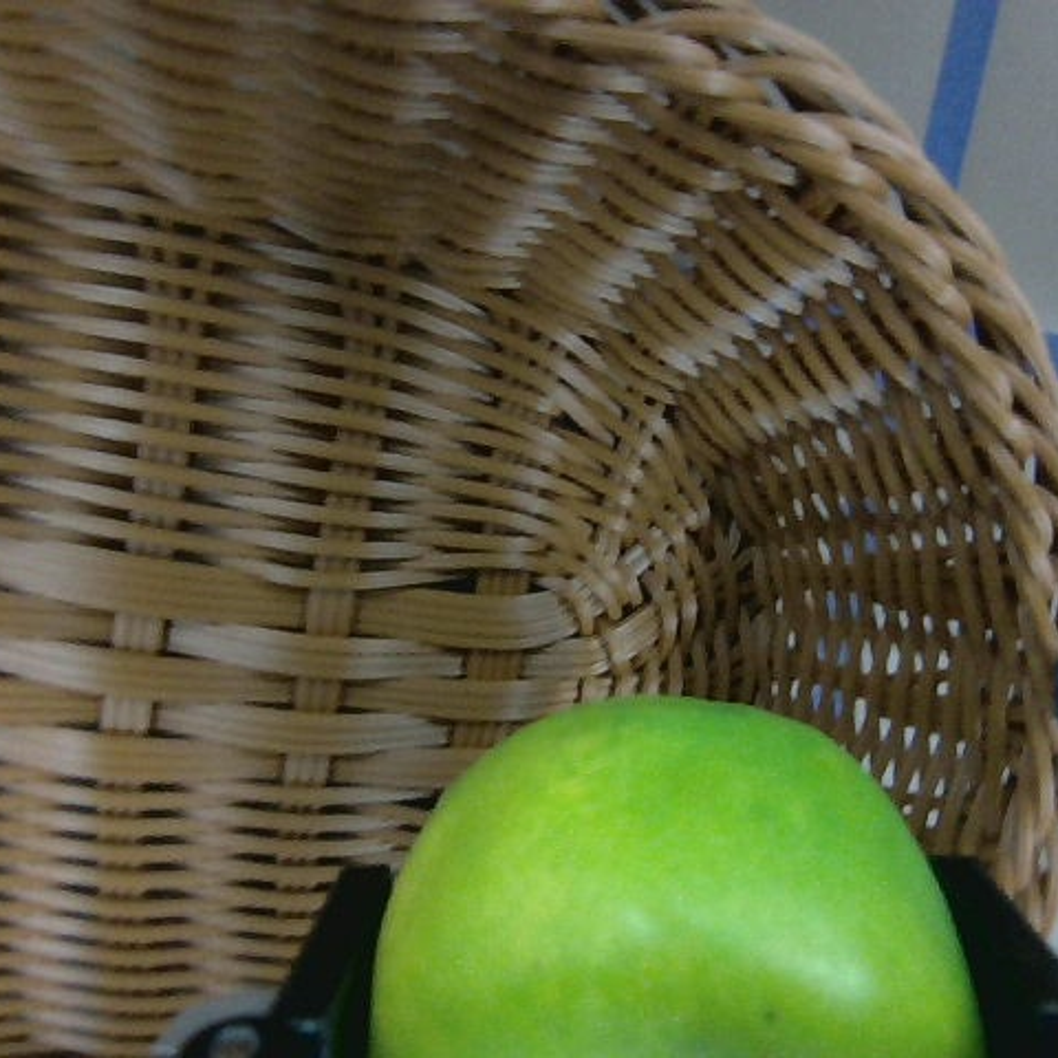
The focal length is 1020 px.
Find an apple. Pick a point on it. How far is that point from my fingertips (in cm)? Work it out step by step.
Where the fingertips would meet: at (655, 905), depth ≈ 16.0 cm
Apple: at (657, 876), depth ≈ 13.6 cm
Ahead = object depth - fingertip depth = 13.6 - 16.0 = -2.4 cm
Right of the fingertips ≈ -0.1 cm
Down from the fingertips ≈ -1.3 cm
Distance = sqrt(ahead^2 + right^2 + down^2) = sqrt((-2.4)^2 + (-0.1)^2 + (-1.3)^2) = 2.7 cm
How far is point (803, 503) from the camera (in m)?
0.198
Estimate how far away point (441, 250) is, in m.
0.185
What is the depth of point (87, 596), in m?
0.184
